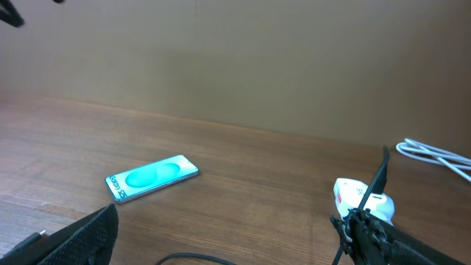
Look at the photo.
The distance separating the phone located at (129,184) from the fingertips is 33.1 cm.
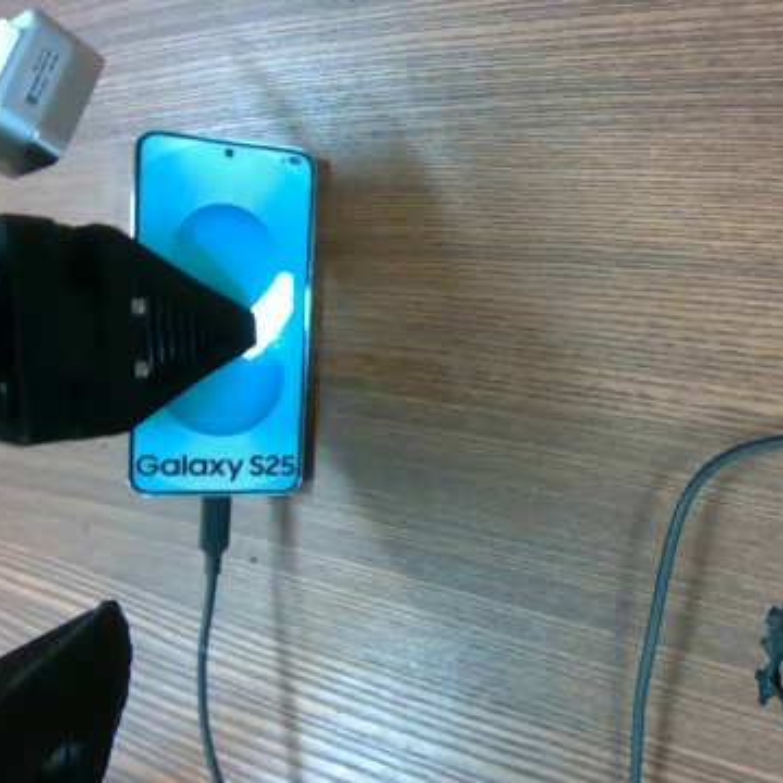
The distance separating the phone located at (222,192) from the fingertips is 22.9 cm.
